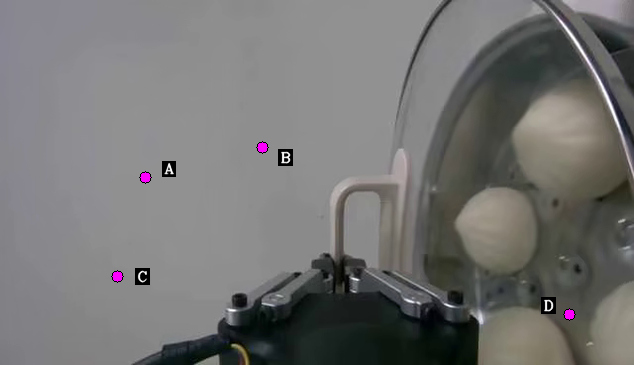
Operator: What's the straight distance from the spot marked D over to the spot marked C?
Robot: 0.637 metres
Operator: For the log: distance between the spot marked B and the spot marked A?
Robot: 0.204 metres
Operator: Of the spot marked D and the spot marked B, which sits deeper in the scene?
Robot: the spot marked B
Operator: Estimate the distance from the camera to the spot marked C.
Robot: 0.568 metres
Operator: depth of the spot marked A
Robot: 0.545 metres
